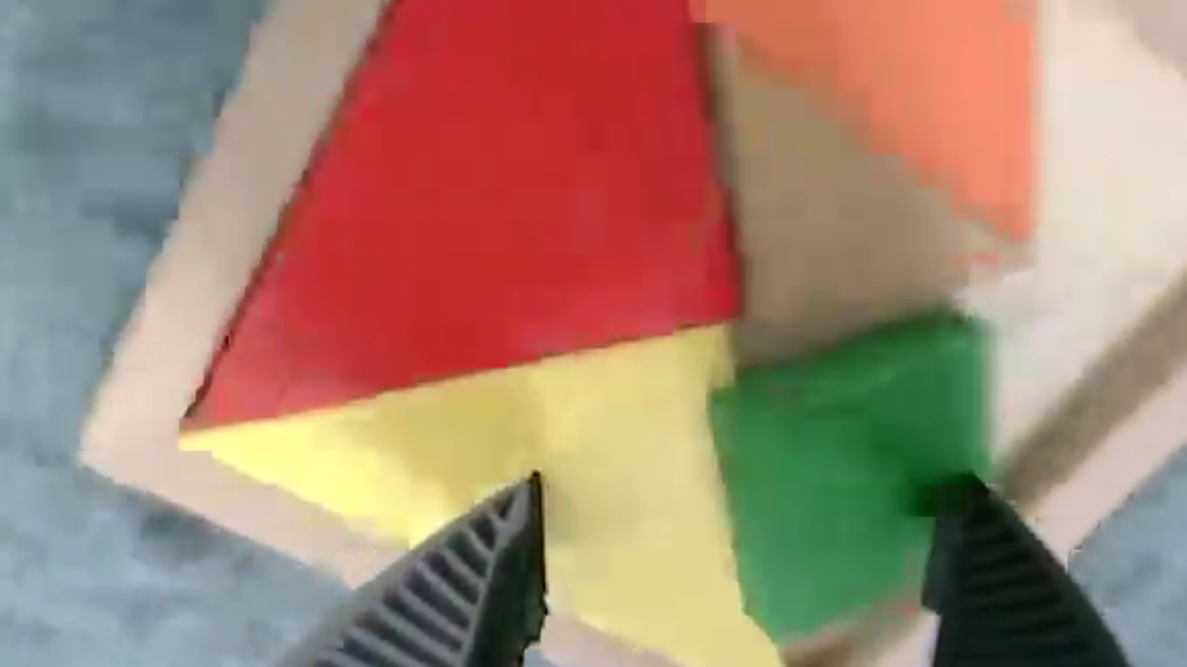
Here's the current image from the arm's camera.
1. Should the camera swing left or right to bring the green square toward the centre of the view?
Right.
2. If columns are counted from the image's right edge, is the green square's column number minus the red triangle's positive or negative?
Negative.
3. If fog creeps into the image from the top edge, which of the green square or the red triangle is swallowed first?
The red triangle.
